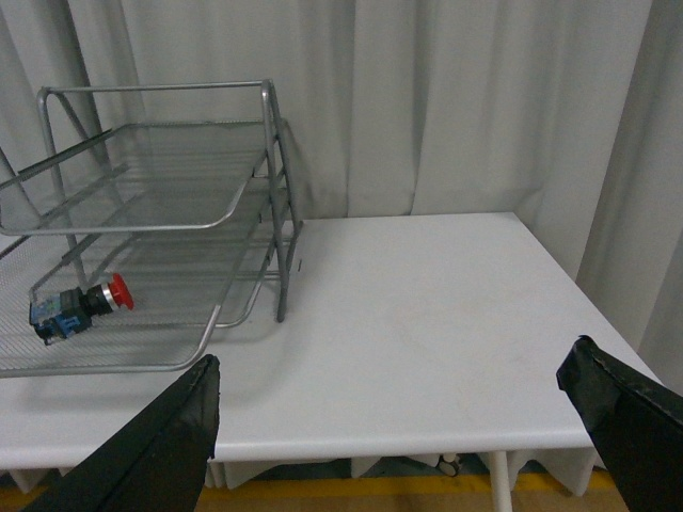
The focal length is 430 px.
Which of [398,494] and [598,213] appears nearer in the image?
[598,213]

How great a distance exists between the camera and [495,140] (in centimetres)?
66.7

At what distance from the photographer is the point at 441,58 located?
59.4 centimetres

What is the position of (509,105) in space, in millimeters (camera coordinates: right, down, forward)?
(252, -235, 636)

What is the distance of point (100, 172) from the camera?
650mm

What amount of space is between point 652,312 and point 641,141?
1.061 ft

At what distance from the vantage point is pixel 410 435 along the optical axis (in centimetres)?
37.3

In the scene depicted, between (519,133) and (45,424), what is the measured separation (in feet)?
2.338

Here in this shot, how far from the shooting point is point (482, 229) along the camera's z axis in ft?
2.257

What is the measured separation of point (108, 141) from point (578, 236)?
76.5 centimetres

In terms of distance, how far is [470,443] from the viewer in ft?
1.198

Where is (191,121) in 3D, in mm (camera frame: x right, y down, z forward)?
(-222, -208, 626)

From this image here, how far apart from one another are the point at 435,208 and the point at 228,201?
413 millimetres

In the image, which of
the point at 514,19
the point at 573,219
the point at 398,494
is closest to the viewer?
the point at 514,19

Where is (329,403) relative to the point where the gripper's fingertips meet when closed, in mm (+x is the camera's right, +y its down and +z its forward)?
(-20, 114, 306)

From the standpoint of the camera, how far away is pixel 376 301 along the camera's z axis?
21.31 inches

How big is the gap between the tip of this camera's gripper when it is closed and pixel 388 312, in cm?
42.6

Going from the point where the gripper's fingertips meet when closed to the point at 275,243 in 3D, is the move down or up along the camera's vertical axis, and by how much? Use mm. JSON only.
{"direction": "up", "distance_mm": 45}

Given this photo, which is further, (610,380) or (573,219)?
(573,219)

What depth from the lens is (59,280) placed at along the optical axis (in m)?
0.546

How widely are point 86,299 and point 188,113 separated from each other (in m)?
0.350

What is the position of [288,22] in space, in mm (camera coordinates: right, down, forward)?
(-72, -321, 567)

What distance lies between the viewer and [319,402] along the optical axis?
0.407m

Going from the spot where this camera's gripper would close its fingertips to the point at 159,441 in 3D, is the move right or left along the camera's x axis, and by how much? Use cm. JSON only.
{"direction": "left", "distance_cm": 3.9}

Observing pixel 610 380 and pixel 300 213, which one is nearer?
pixel 610 380

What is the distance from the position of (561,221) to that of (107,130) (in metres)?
0.735

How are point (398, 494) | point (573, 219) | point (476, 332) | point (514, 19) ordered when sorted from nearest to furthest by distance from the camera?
point (476, 332) → point (514, 19) → point (573, 219) → point (398, 494)
